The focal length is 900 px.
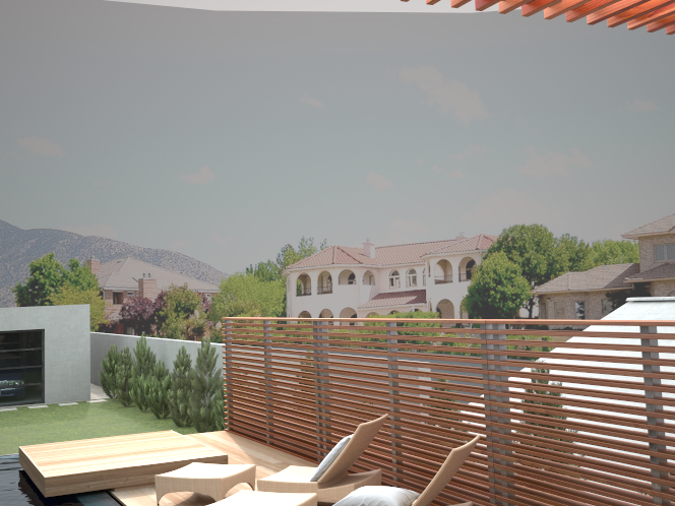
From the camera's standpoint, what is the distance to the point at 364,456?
986 cm

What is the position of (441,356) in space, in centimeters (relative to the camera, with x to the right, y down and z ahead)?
(98, 96, 850)

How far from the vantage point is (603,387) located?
14.6 meters

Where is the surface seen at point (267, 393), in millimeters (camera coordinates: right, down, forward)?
(-951, 1923, 12529)

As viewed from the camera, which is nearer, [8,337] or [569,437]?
[569,437]

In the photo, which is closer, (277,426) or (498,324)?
(498,324)

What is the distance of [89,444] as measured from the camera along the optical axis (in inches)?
466

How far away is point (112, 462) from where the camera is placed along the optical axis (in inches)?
409

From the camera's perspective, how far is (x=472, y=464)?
8.11 metres

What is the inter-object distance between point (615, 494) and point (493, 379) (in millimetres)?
1678

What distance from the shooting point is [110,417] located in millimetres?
22215

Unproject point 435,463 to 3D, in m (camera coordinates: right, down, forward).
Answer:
(0.94, 2.01, 8.70)

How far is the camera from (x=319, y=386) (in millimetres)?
11068

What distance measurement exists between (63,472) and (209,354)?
383 inches

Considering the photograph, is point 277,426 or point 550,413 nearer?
point 550,413

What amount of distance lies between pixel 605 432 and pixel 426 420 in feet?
8.21

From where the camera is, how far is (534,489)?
24.3 ft

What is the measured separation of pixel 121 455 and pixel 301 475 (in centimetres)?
288

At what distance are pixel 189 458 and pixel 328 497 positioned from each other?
2530mm

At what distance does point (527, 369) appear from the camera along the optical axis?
16961 mm

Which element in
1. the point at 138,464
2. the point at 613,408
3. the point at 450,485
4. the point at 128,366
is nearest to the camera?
the point at 613,408

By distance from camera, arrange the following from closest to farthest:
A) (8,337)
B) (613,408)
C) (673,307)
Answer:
(613,408) → (673,307) → (8,337)

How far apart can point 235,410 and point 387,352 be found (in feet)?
16.4
